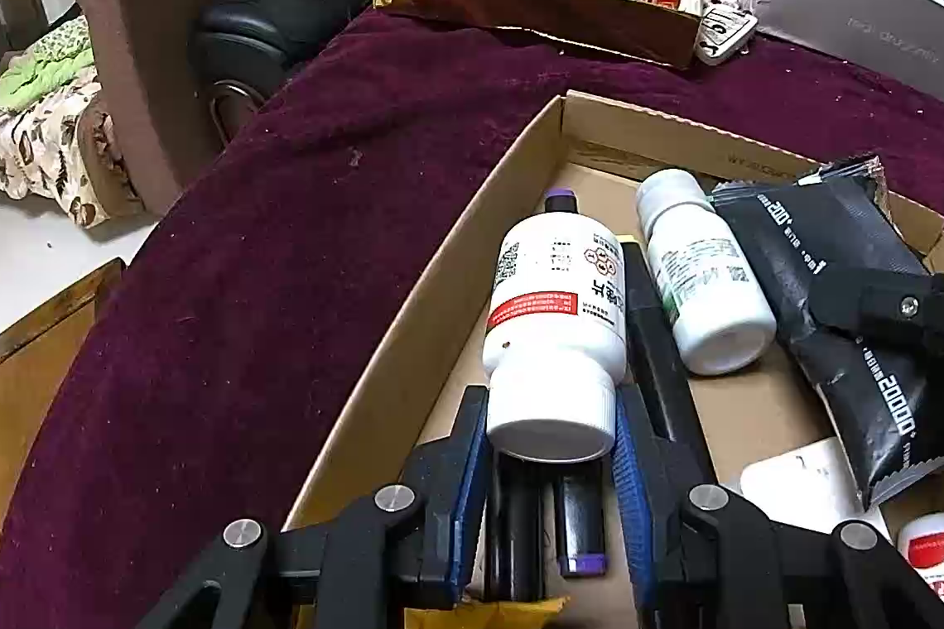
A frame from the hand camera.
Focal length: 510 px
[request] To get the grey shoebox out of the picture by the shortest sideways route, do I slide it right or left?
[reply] right
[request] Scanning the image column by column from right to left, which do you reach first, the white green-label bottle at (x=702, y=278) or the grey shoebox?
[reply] the grey shoebox
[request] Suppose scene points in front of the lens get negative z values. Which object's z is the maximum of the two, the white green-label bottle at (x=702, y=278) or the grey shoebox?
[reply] the white green-label bottle
